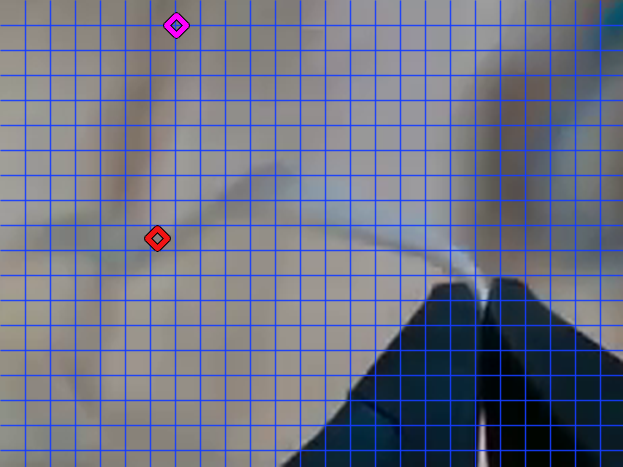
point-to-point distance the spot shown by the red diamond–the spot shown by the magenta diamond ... 6.6 centimeters
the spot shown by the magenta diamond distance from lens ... 26.3 centimeters
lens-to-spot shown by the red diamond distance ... 24.6 centimeters
